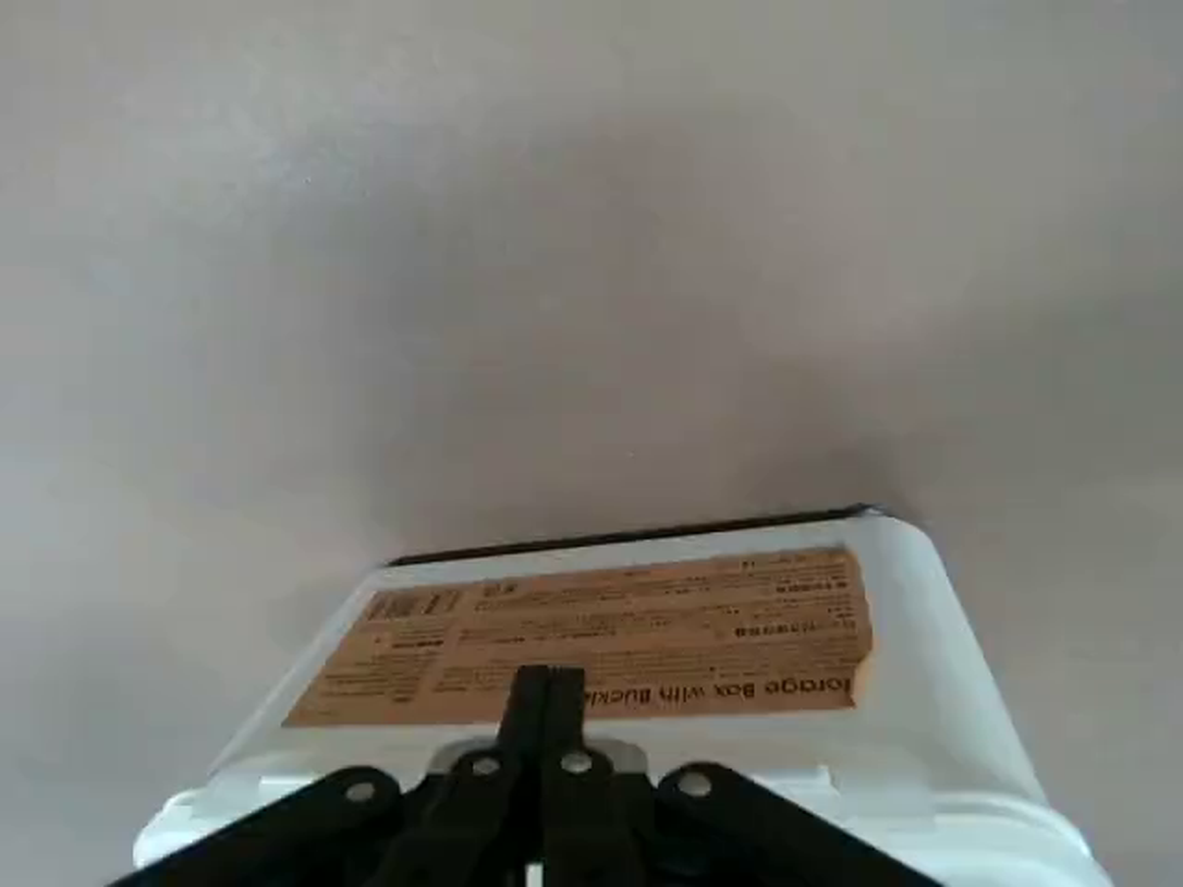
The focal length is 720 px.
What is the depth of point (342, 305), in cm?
21.8
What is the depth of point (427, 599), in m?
0.230
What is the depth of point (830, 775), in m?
0.132
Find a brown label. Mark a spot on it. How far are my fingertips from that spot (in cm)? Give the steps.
Where the fingertips would meet: at (554, 697), depth ≈ 15.6 cm
Brown label: at (749, 632), depth ≈ 17.8 cm
Ahead = object depth - fingertip depth = 17.8 - 15.6 = 2.2 cm
Right of the fingertips ≈ 4.7 cm
Down from the fingertips ≈ -0.8 cm
Straight-line distance = √(ahead² + right² + down²) = √(2.2² + 4.7² + (-0.8)²) = 5.3 cm
